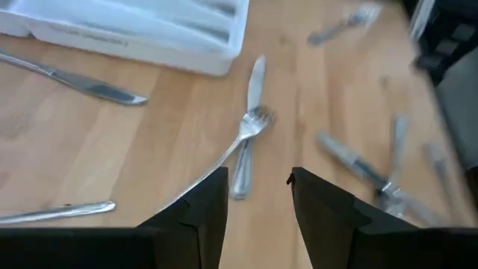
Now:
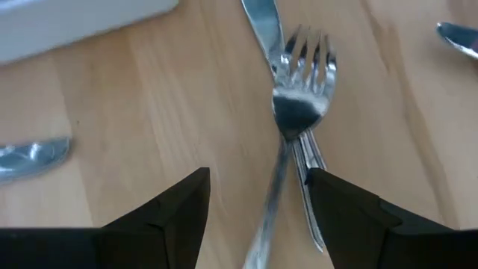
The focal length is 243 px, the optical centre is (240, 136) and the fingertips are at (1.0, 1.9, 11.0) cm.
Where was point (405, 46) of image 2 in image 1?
[306, 135]
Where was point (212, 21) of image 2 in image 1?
[233, 86]
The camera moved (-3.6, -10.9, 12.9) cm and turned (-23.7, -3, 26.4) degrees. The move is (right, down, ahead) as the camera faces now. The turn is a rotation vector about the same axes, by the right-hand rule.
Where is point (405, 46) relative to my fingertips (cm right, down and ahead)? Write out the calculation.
Same point in image 1: (306, 135)
Lens distortion: small
With the camera's turn undone = (306, 135) rotated by (23.7, 3, -26.4) degrees = (295, -7)
Disparity in x = 295 − 405 = -110 px
Pixels from centre = 295 − 240 = 55 px
Depth = (focal length × move right − pixels from centre × move ahead) ÷ disparity = (243 × (-3.6) − 55 × 12.9) ÷ (-110) = (-874.8 − 709.5) ÷ (-110) = -1584.3 ÷ (-110) = 14.4 cm
Right of the camera = (x − centre x) × depth ÷ focal length = (405 − 240) × 14.4 ÷ 243 = 9.8 cm
Down from the camera = (y − centre y) × depth ÷ focal length = (46 − 136) × 14.4 ÷ 243 = -5.3 cm
From the fingertips = (right, down, depth) − fingertips = (9.8, -5.3, 14.4) − (1.0, 1.9, 11.0) = (8.8, -7.2, 3.4) cm
Is that point where the fingertips would close? no
